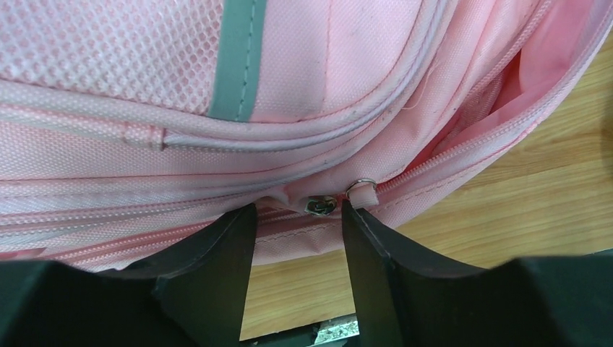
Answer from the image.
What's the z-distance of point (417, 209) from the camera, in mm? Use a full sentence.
Along the camera's viewing axis, point (417, 209) is 140 mm out.
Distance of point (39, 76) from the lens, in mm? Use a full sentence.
Measured from the camera, point (39, 76) is 67 mm away.
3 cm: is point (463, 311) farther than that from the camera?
yes
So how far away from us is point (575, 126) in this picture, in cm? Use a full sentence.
Measured from the camera, point (575, 126) is 17.8 cm away.
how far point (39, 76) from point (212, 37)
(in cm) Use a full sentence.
The vector from point (39, 76) to point (212, 37) has a length of 3.9 cm.
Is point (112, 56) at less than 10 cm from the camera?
yes
